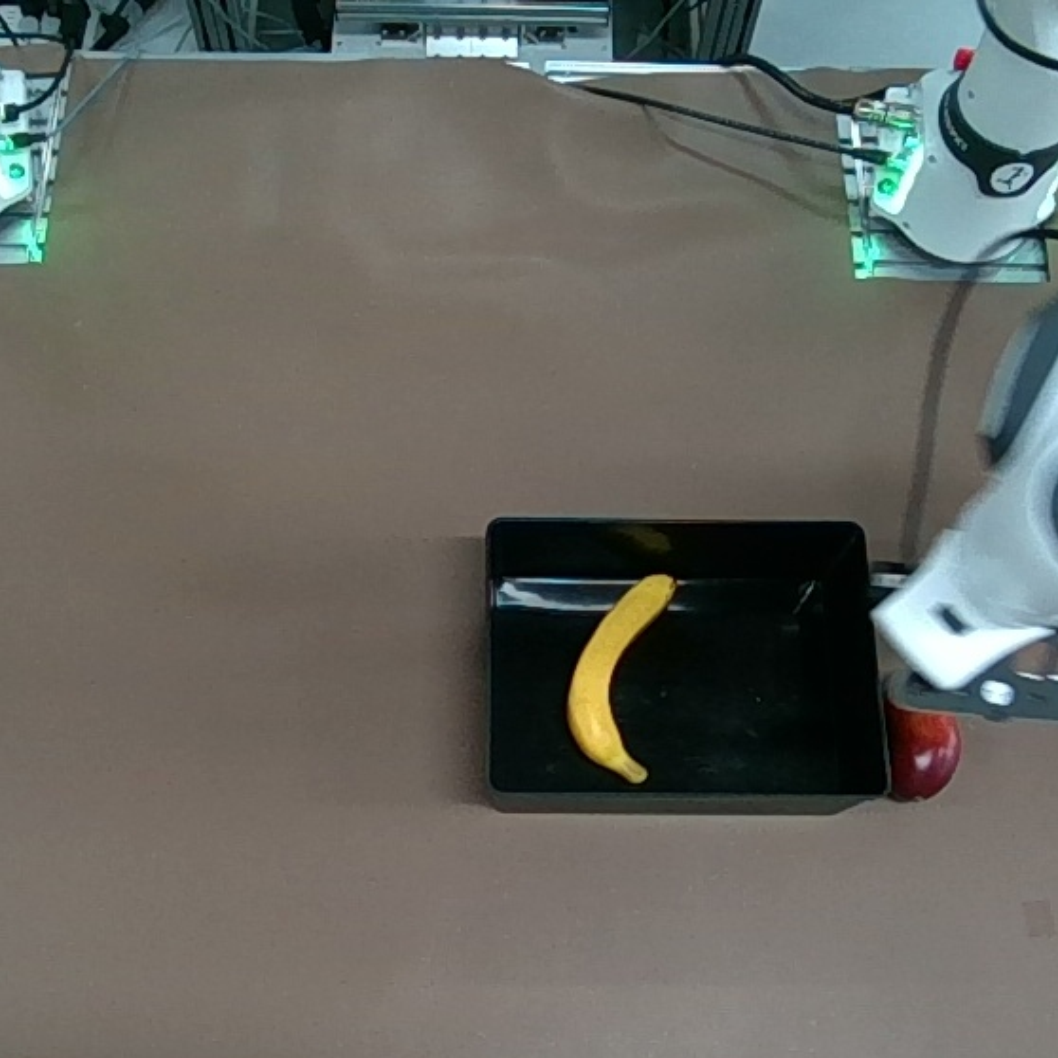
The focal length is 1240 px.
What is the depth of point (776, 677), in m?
1.113
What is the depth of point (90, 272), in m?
1.259
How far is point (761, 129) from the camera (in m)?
1.303
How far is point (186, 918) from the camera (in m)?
1.047
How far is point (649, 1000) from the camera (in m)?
1.029
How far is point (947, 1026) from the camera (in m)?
1.016
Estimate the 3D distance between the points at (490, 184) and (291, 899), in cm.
75.4
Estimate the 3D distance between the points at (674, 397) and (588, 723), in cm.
36.0
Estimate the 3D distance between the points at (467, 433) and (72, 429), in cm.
38.1
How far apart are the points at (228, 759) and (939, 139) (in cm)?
88.4
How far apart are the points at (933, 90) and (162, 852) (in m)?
1.024
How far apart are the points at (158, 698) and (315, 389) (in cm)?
34.4
